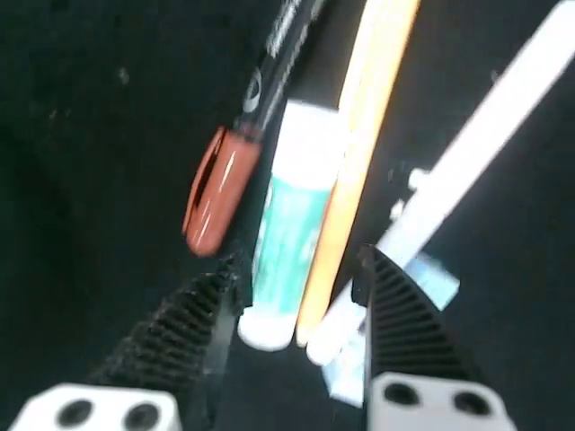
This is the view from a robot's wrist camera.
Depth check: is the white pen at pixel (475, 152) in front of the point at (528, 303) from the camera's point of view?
Yes.
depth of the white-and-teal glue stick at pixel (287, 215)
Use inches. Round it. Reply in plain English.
The white-and-teal glue stick at pixel (287, 215) sits 5 in from the camera.
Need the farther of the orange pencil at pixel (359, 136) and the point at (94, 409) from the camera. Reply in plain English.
Measured from the camera, the farther of the orange pencil at pixel (359, 136) and the point at (94, 409) is the orange pencil at pixel (359, 136).
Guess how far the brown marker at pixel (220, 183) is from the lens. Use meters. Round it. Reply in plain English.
In camera coordinates, the brown marker at pixel (220, 183) has a depth of 0.13 m.
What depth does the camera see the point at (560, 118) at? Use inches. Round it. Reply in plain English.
The point at (560, 118) is at a depth of 5 in.
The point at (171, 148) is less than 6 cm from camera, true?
No.
